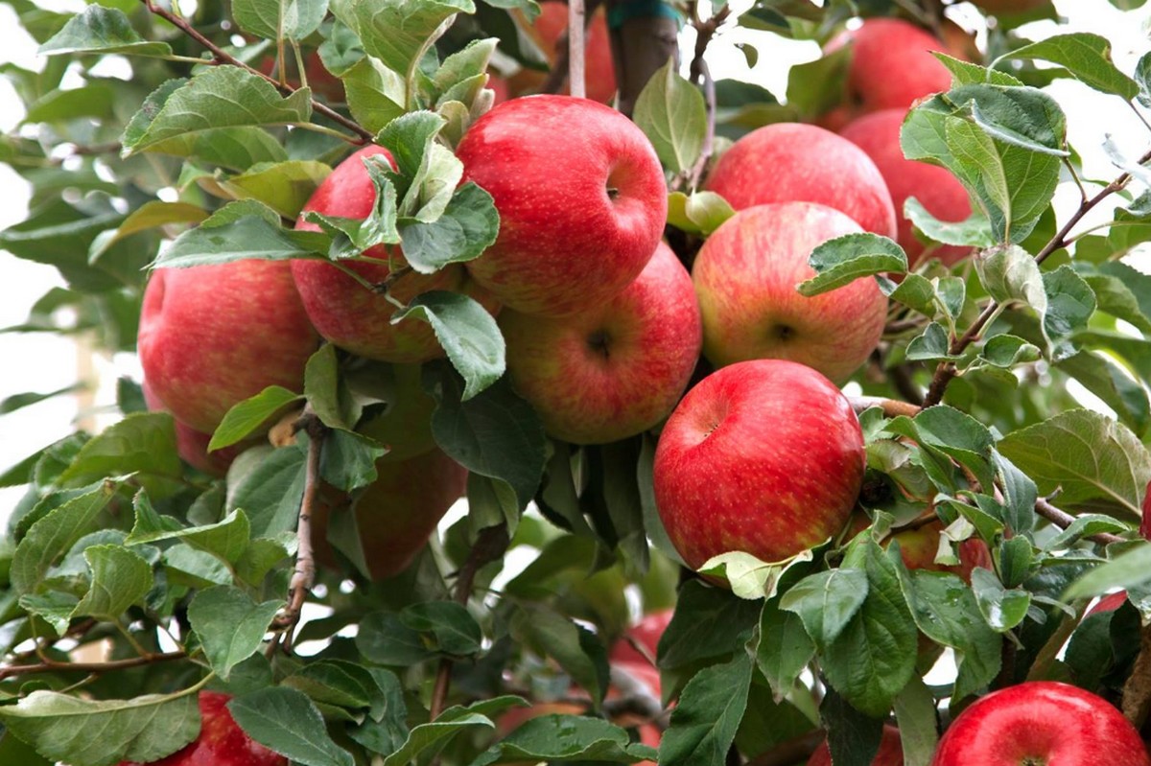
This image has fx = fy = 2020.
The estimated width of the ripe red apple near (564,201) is 82 mm.
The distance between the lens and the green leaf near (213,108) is 757 mm.
